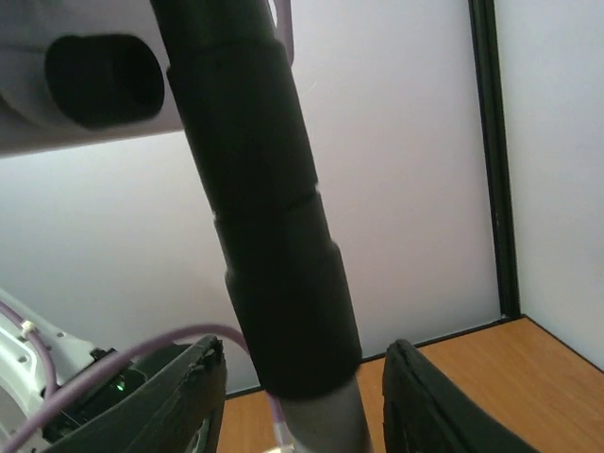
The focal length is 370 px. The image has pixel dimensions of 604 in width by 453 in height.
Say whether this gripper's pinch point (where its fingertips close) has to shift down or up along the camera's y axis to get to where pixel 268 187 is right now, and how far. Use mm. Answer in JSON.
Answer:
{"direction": "up", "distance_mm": 40}

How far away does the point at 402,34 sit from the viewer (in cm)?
63.9

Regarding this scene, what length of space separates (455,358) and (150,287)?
583mm

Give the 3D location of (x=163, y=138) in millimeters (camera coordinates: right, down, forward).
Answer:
(-240, -150, 641)

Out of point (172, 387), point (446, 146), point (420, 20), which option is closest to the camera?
point (172, 387)

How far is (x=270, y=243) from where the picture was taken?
7.2 centimetres

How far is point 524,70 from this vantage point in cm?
57.6

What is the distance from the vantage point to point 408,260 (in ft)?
2.465

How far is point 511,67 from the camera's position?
604 millimetres

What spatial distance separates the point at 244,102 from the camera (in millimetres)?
68

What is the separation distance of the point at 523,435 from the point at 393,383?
1.802ft

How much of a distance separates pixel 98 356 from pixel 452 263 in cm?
65.8

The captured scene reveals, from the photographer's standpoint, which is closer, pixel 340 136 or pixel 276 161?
pixel 276 161

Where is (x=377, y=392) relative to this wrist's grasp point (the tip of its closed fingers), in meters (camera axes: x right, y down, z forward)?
(0.129, 0.253, 0.530)

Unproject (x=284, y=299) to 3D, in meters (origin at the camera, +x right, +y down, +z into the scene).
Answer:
(-0.003, 0.015, 0.074)

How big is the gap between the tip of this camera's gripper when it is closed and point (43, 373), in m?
0.310

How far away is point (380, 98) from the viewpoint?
665 mm

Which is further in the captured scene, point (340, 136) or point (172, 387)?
point (340, 136)

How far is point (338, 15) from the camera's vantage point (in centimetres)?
62.2

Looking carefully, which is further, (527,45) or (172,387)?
(527,45)

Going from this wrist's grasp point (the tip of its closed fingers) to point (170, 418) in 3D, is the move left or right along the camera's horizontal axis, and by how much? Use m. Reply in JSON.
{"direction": "left", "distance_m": 0.023}

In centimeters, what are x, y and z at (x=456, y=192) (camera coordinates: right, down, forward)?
(30.3, -6.4, 72.2)

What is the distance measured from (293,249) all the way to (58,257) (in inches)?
30.03

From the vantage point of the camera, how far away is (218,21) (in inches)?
2.55

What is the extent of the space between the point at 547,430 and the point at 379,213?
1.367 feet

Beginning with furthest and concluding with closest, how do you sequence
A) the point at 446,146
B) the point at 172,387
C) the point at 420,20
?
the point at 446,146
the point at 420,20
the point at 172,387

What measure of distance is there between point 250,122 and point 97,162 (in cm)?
67.9
